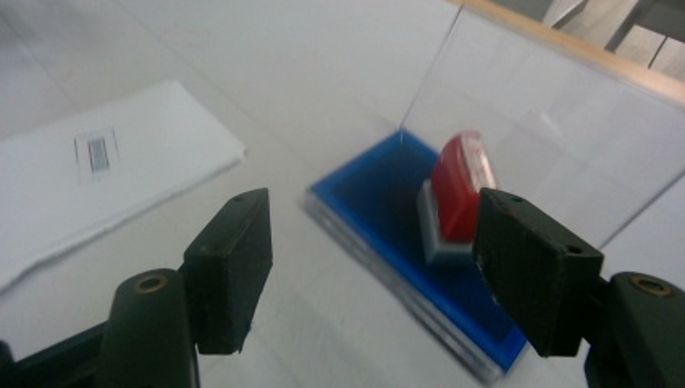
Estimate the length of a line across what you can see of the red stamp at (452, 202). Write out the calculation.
Real size ≈ 6.9 cm
Endpoints: (432, 265), (476, 131)
Apparent size = √((476 - 432)² + (265 - 131)²) = 141 px
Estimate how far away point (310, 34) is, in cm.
34.5
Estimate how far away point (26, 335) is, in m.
0.159
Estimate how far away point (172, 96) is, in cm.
26.9
